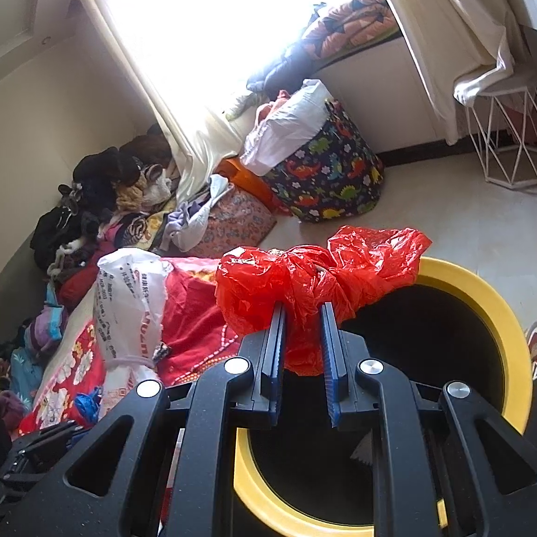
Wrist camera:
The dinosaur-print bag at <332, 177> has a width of 19.5 inches.
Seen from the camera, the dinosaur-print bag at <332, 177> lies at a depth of 47.1 inches.
